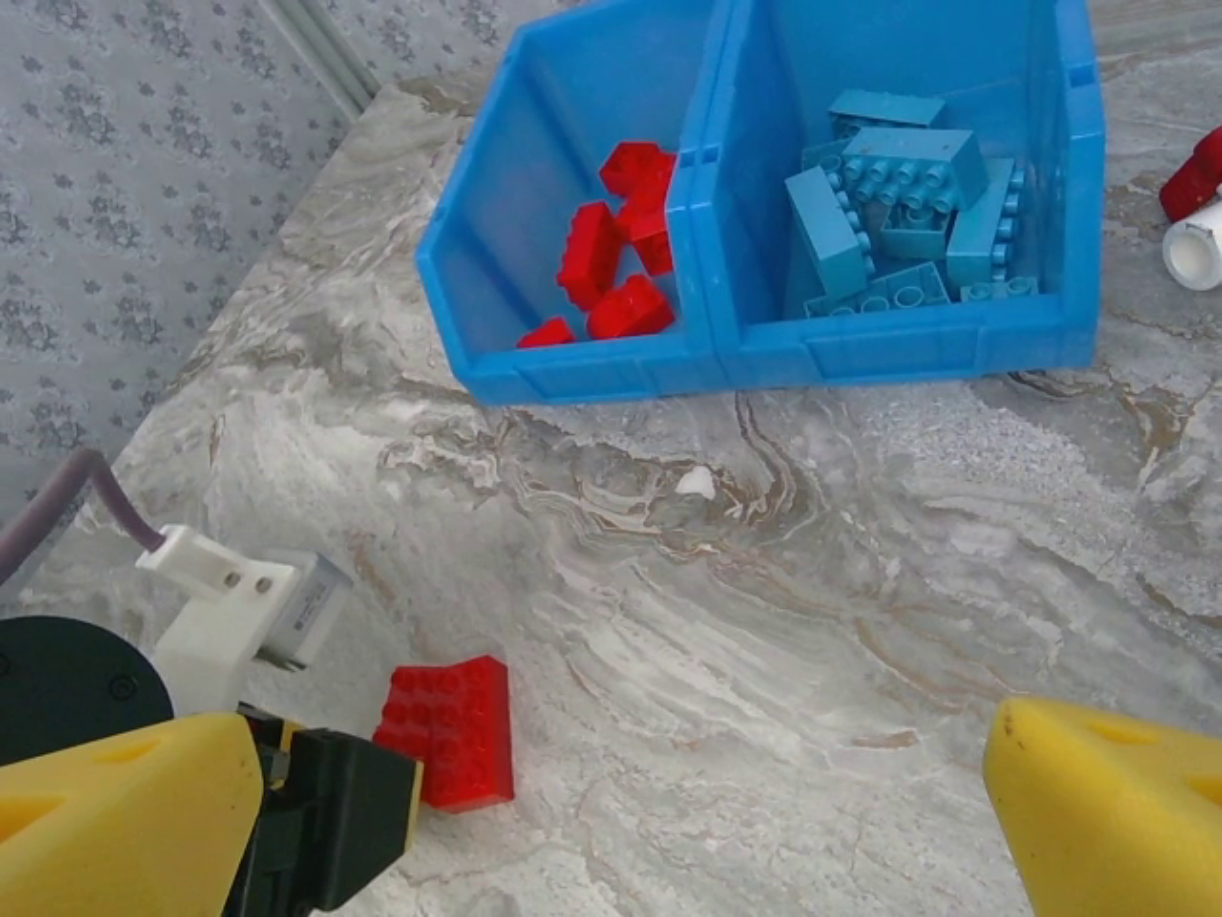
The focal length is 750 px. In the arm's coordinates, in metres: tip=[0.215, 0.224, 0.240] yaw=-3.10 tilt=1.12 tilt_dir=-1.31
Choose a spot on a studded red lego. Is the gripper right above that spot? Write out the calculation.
Studded red lego: at (596, 239)
Going straight down, the gripper lands at: (889, 901)
Gap right in the image ≈ -0.088 m
Gap up in the image ≈ 0.355 m
Image right, in the arm's axes = (cos(yaw), sin(yaw)) = (cos(-3.10), sin(-3.10)) = (-0.999, -0.042)
Image up, in the arm's axes = (-sin(yaw), cos(yaw)) = (0.042, -0.999)
Move = gap right * image right + gap up * image up = -0.088 * (-0.999, -0.042) + 0.355 * (0.042, -0.999) = (0.103, -0.351) m
Goal = tip + move = (0.215, 0.224) + (0.103, -0.351) = (0.318, -0.127) m
Distance to move = sqrt(0.103^2 + (-0.351)^2) = 0.366 m
Lined up (within 0.02 m)? 0.366 >= 0.02, so no
